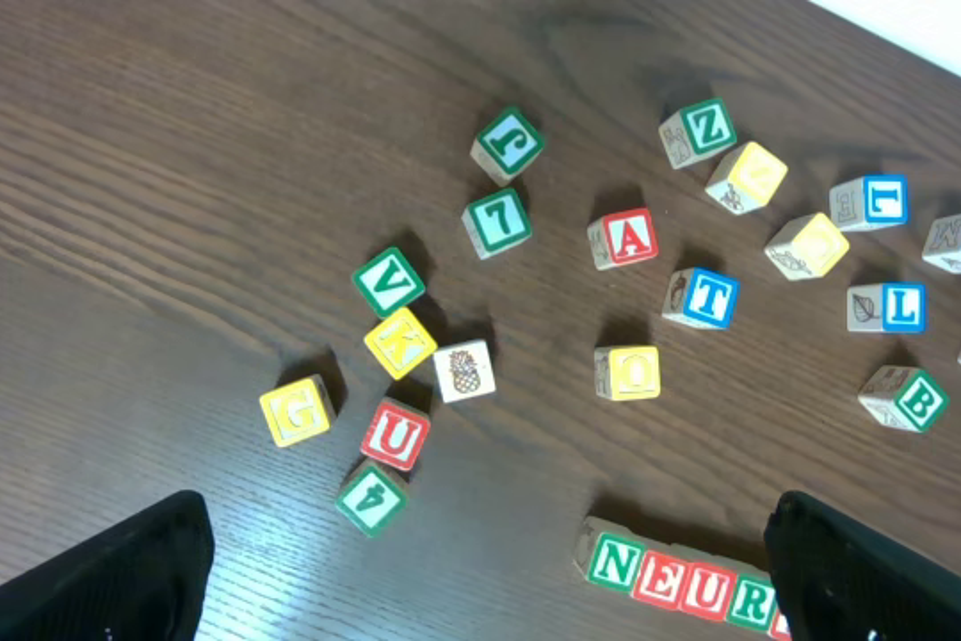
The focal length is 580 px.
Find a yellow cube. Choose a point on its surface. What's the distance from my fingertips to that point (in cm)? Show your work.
Where the fingertips would meet: pixel (479, 526), depth ~ 9.5 cm
Yellow cube: pixel (296, 406), depth ~ 31.2 cm
Forward = object depth - fingertip depth = 31.2 - 9.5 = 21.7 cm
Right of the fingertips ~ -10.1 cm
Down from the fingertips ~ 1.2 cm
Distance = sqrt(forward**2 + right**2 + down**2) = sqrt(21.7**2 + (-10.1)**2 + 1.2**2) = 24.0 cm
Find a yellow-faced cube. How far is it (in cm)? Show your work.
Location: (399, 340)
Edge pixels: (382, 321), (417, 364)
Apparent size = sqrt((417 - 382)**2 + (364 - 321)**2) = 55 px
Actual size ~ 3.0 cm
Depth = focal length * actual size / apparent size = 580 * 3.0 / 55 = 31.6 cm
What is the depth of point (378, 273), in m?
0.319
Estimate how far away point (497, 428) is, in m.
0.357
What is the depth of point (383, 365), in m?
0.349
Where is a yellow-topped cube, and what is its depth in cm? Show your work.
Location: (751, 171)
Edge pixels: (723, 161), (770, 197)
Apparent size = sqrt((770 - 723)**2 + (197 - 161)**2) = 59 px
Actual size ~ 3.5 cm
Depth = focal length * actual size / apparent size = 580 * 3.5 / 59 = 34.4 cm
